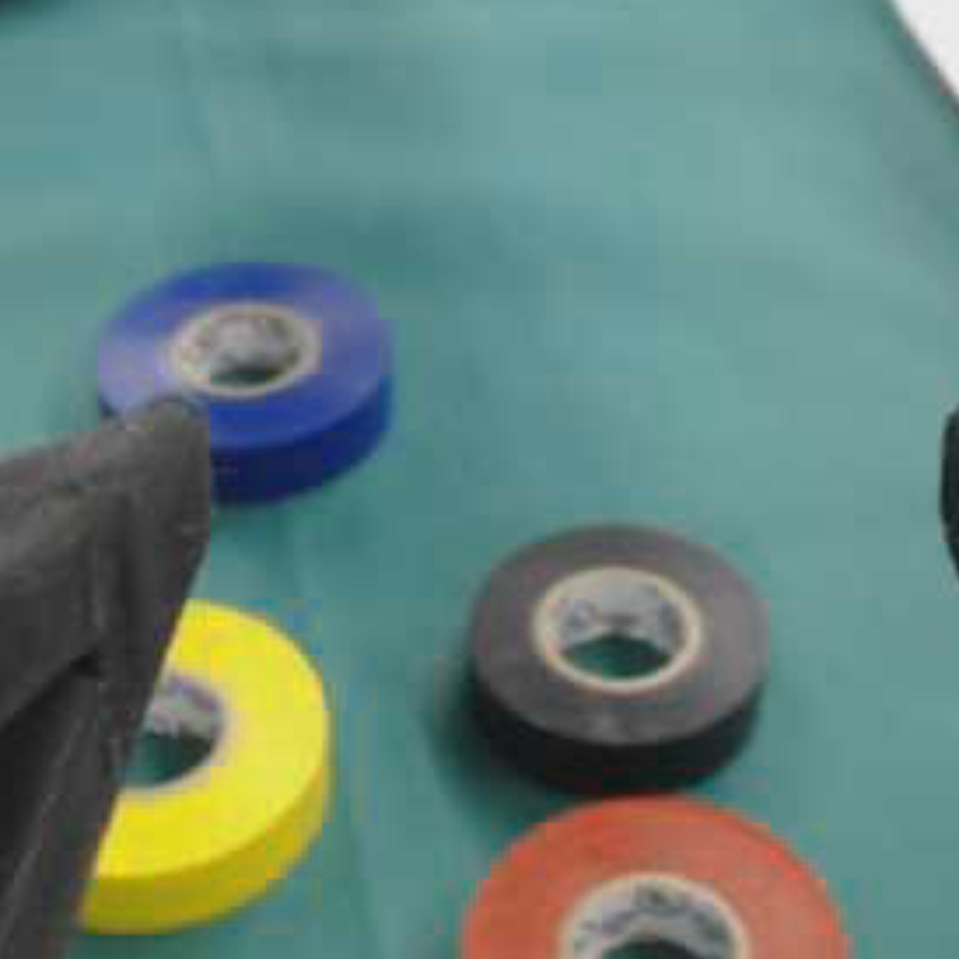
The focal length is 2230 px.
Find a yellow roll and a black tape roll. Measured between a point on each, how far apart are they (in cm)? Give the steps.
Yellow roll: at (201, 845), depth ≈ 44.3 cm
Black tape roll: at (575, 726), depth ≈ 46.9 cm
Gap across the image ≈ 7.7 cm
Depth gap = 46.9 - 44.3 = 2.6 cm
Distance = √(gap across the image² + depth gap²) = √(7.7² + 2.6²) = 8.1 cm
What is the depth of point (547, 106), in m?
0.690
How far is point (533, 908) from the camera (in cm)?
43.4
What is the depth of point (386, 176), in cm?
65.7
